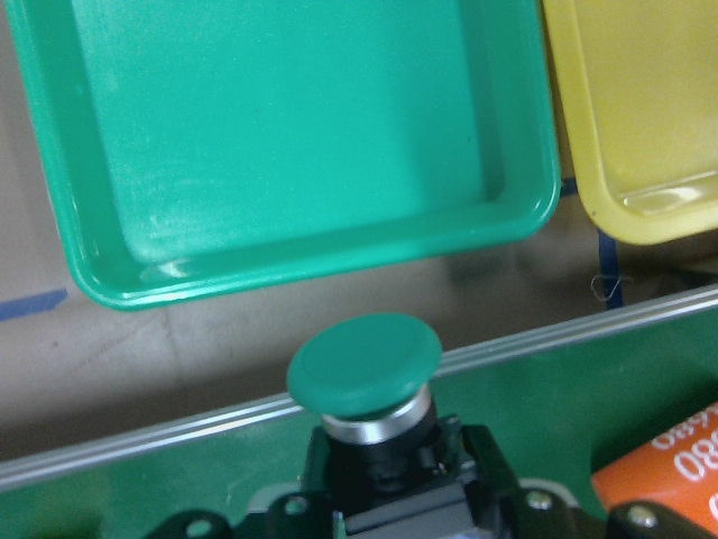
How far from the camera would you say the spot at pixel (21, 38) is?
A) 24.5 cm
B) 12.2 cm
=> A
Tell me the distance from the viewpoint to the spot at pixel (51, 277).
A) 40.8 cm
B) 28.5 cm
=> B
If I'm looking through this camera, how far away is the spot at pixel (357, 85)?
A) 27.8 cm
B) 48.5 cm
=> A
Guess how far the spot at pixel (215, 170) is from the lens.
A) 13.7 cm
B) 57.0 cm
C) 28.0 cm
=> C
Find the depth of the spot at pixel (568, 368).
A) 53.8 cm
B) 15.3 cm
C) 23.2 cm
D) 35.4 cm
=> C
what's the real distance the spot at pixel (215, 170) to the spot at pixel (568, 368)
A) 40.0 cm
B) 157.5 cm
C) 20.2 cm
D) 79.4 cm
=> C
